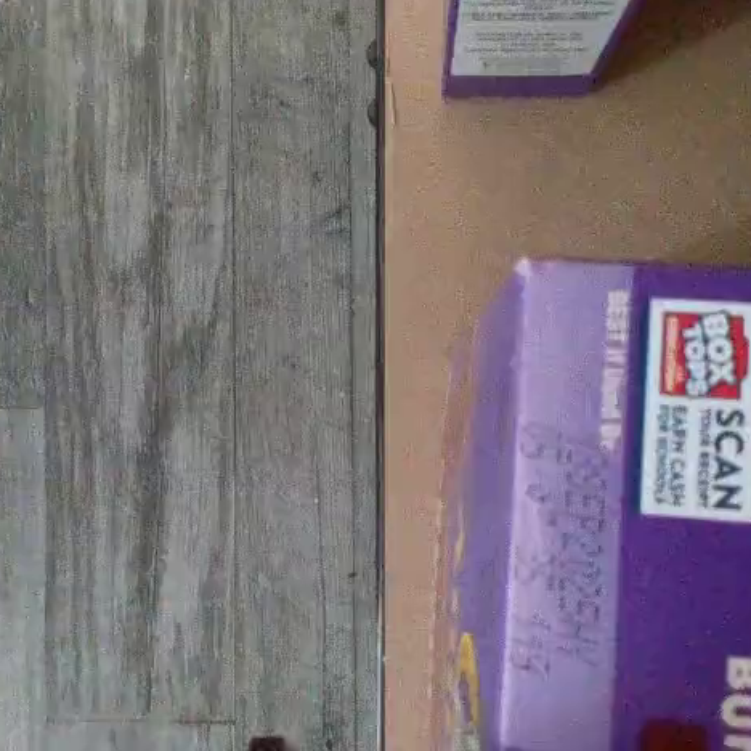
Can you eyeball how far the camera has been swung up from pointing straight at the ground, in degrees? 4 degrees
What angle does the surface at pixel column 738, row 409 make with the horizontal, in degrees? 3 degrees
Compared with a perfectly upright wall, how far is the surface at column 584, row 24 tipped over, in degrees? 0 degrees
